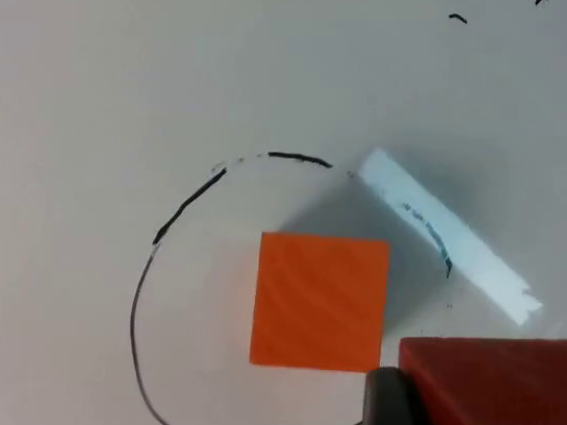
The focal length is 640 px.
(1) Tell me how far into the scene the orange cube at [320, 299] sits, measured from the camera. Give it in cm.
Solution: 23.0
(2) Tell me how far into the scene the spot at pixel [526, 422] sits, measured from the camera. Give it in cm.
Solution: 8.3
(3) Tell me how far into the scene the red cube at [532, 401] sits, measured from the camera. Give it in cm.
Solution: 9.1
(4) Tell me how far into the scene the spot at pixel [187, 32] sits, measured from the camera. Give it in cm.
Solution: 29.8
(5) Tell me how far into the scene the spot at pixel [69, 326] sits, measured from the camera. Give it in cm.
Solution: 28.0
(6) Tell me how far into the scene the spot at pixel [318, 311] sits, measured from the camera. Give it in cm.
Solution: 22.9
